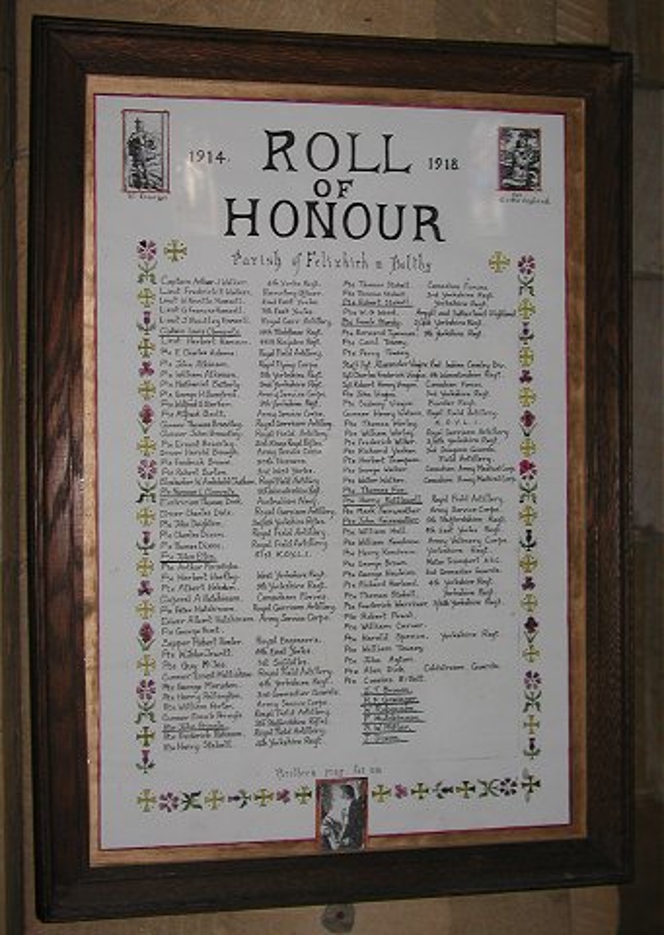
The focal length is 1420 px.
What's the 3D distance point (563, 764) to the wooden picture frame at (98, 470)?
[A] 0.3 metres
[B] 0.1 metres
[C] 0.5 metres
[D] 0.2 metres
=> [C] 0.5 metres
What's the depth of the wooden picture frame at (98, 470) in this frame?
[A] 2.6 metres
[B] 1.8 metres
[C] 1.3 metres
=> [C] 1.3 metres
Tell me the distance between the framed memorial board at (326, 472) and point (392, 166).
[A] 0.1 metres
[B] 0.6 metres
[C] 0.3 metres
=> [C] 0.3 metres
how far away is the framed memorial board at (326, 472) from the camera in this shot
[A] 0.8 metres
[B] 1.3 metres
=> [B] 1.3 metres
